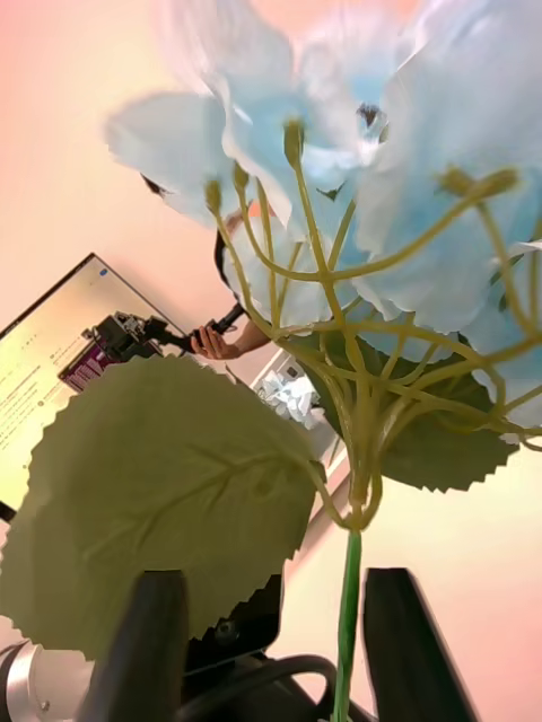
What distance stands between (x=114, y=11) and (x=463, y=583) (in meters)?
2.557

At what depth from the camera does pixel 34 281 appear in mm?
2082

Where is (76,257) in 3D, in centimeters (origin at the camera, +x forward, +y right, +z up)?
(214.2, -91.6, 50.9)

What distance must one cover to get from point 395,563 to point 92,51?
2.456 m

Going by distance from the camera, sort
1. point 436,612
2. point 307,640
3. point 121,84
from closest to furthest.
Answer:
1. point 436,612
2. point 307,640
3. point 121,84

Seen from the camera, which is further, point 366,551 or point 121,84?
point 121,84

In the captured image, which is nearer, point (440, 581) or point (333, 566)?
point (440, 581)

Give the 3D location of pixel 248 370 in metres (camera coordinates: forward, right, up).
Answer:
(2.527, -0.092, -0.045)

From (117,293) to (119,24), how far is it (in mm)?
1229

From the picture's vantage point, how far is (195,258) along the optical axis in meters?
2.342

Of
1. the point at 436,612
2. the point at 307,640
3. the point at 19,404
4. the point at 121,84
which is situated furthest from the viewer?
the point at 121,84

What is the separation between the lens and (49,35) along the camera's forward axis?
197.6 cm

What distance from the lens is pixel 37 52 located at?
198.1cm

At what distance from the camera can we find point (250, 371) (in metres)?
2.529

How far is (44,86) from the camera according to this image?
2.015 m

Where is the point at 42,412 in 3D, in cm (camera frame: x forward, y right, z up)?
(183.2, -92.4, -20.7)

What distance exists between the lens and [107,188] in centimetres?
215.5

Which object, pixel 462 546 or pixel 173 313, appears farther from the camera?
pixel 173 313

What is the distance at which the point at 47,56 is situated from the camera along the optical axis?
6.543 ft

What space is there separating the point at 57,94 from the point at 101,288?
91.0cm

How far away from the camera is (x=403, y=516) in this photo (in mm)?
488

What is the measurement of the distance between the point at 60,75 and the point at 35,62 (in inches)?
4.29

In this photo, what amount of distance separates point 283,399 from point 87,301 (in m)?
1.659
